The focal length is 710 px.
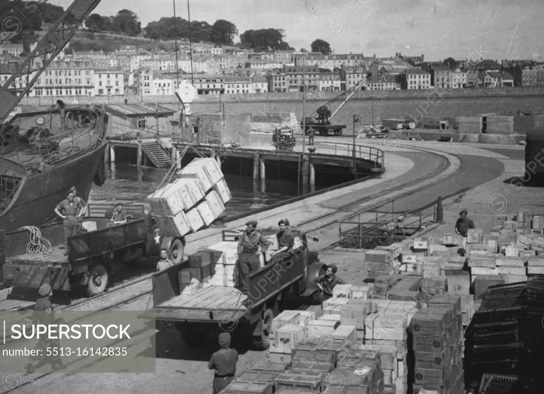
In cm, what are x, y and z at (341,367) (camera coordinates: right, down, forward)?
(85, 208, 869)

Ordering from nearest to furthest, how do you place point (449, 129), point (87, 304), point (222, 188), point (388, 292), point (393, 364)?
point (393, 364)
point (388, 292)
point (87, 304)
point (222, 188)
point (449, 129)

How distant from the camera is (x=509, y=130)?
2338 inches

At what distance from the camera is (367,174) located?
4677 cm

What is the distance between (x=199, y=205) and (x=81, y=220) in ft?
10.0

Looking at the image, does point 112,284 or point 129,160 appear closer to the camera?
point 112,284

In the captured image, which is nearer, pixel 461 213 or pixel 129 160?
pixel 461 213

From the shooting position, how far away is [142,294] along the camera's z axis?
16.4m

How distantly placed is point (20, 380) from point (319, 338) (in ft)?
16.7

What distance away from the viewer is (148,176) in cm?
6681

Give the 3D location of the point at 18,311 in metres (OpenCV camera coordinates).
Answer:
(-5.50, 2.48, 15.37)

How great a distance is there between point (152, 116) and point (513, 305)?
69.8 m

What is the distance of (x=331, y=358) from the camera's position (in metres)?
9.19

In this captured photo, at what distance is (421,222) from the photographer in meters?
24.6

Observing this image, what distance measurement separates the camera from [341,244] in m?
21.6

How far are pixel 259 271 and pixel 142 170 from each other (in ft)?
198

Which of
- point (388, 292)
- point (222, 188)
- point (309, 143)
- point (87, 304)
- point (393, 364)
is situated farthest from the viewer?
point (309, 143)

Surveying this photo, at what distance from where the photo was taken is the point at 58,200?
2548cm

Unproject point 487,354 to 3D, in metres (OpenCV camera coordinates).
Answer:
(3.30, 2.40, 10.83)

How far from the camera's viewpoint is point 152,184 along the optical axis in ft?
202

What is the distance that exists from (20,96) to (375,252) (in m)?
16.2

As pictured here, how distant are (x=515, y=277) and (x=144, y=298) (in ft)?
26.5

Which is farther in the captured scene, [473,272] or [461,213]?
[461,213]
